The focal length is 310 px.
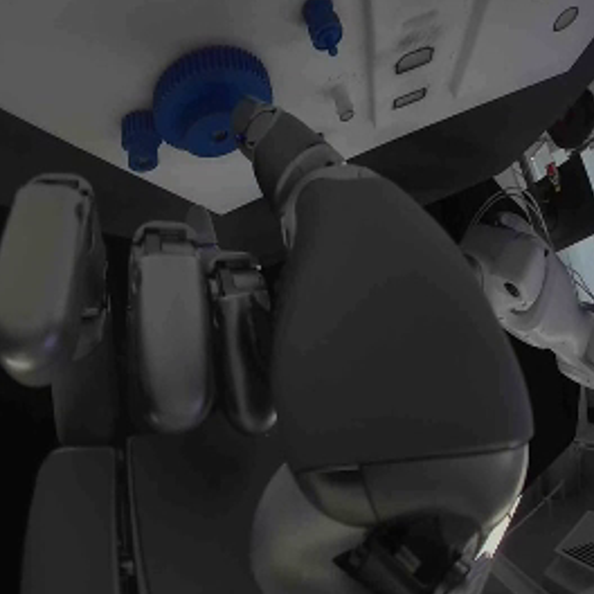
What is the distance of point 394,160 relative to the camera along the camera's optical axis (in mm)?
302

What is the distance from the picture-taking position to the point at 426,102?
0.183 meters

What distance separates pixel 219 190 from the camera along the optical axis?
0.235 meters

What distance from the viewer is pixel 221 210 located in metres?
0.275

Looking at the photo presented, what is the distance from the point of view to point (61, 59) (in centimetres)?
7.8

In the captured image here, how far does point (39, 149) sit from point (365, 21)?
174mm

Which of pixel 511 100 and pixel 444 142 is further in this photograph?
pixel 444 142

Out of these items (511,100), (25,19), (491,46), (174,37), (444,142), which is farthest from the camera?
(444,142)

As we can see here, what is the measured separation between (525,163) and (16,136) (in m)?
1.869

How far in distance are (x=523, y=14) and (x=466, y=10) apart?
42 mm

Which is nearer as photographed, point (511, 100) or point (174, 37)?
point (174, 37)

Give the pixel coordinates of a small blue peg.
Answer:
[322, 23]

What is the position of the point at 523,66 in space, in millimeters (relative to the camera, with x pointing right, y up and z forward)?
(180, 132, 168)

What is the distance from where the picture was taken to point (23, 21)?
57 mm

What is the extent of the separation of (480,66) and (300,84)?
0.126 metres

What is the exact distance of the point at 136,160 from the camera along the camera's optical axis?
12.8cm

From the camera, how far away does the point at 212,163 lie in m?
0.193

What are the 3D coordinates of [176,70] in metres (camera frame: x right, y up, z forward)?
(-0.050, 0.073, 0.104)
